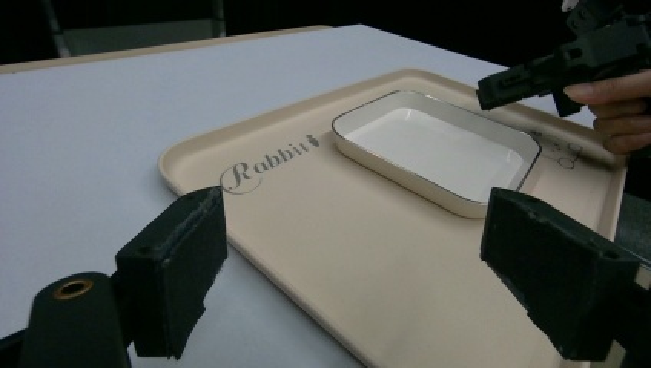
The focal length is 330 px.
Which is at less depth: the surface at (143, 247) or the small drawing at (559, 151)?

Of the two, the surface at (143, 247) and the small drawing at (559, 151), the one nearest the camera is the surface at (143, 247).

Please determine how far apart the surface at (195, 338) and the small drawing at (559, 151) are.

A straight line from the surface at (195, 338) to the small drawing at (559, 151) would be 36.1 centimeters long.

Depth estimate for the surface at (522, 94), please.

The depth of the surface at (522, 94) is 30.1 centimeters.

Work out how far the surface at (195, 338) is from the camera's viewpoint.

In this image, the depth of the surface at (195, 338) is roughly 15.2 centimeters.

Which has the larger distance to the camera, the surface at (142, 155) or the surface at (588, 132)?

Of the two, the surface at (142, 155) and the surface at (588, 132), the farther is the surface at (588, 132).

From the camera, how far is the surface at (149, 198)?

The camera's distance to the surface at (149, 198) comes out to 22.1 centimeters.

